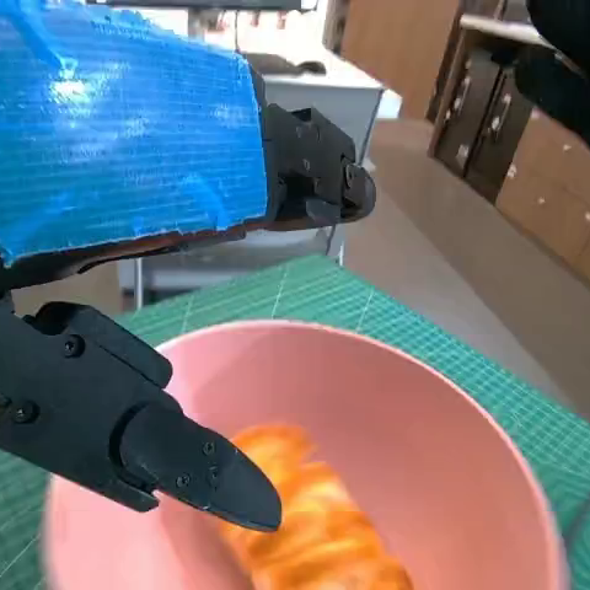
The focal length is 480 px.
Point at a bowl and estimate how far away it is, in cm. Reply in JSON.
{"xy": [414, 418], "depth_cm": 25.3}
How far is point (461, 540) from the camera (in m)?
0.213
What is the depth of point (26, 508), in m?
0.265
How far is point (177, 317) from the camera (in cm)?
42.3
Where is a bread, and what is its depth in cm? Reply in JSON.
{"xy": [317, 531], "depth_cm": 20.7}
